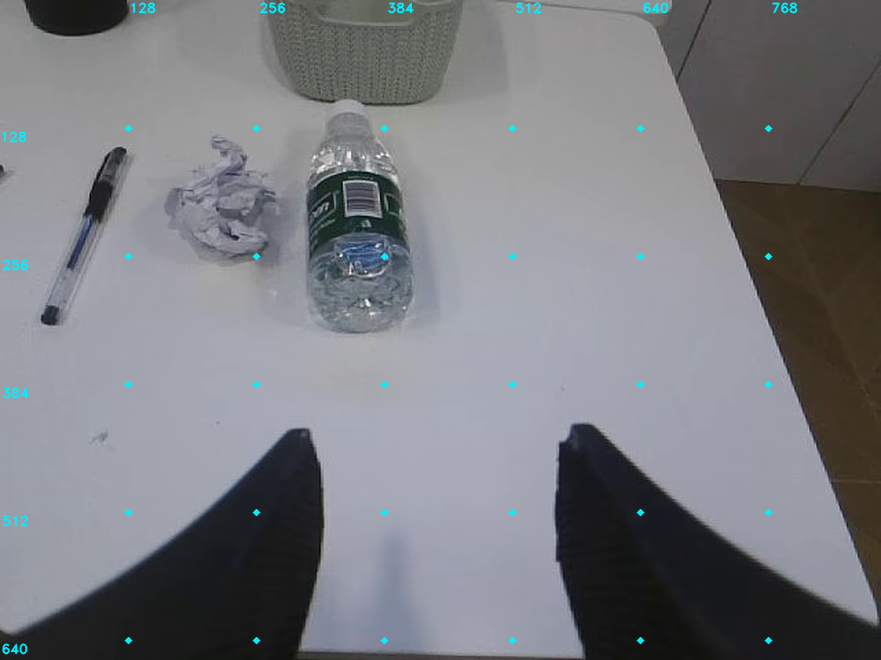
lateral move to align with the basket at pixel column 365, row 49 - Left 4.4 cm
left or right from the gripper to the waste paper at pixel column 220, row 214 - Left
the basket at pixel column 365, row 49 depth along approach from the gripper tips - 43.7 cm
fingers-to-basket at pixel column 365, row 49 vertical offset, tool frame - Up 3.8 cm
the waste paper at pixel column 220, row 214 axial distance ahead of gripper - 29.8 cm
